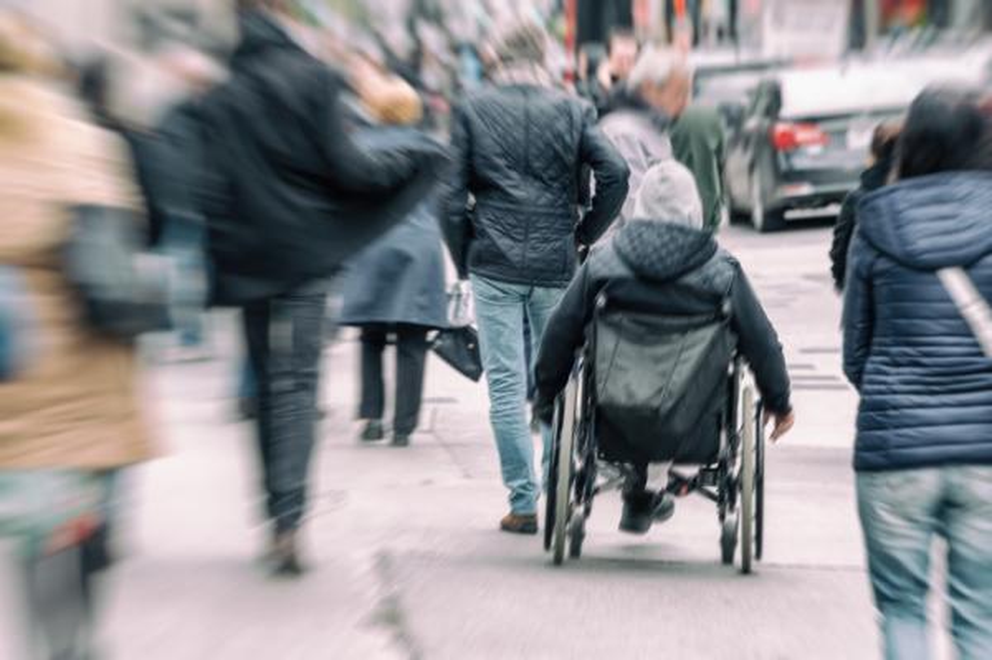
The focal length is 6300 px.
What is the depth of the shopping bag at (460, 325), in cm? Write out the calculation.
Opposite edges: (458, 281), (474, 382)
Actual size ≈ 42.8 cm
Size in pixels = √((474 − 458)² + (382 − 281)²) = 102 px
Distance = focal length × actual size / size in pixels = 6300 × 42.8 / 102 = 2643.5 cm
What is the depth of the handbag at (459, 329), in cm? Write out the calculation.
Opposite edges: (459, 281), (475, 382)
Actual size ≈ 43.0 cm
Size in pixels = √((475 − 459)² + (382 − 281)²) = 102 px
Distance = focal length × actual size / size in pixels = 6300 × 43.0 / 102 = 2655.9 cm
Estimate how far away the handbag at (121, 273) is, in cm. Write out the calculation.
Opposite edges: (78, 205), (131, 342)
Actual size ≈ 34.8 cm
Size in pixels = √((131 − 78)² + (342 − 205)²) = 147 px
Distance = focal length × actual size / size in pixels = 6300 × 34.8 / 147 = 1491.4 cm
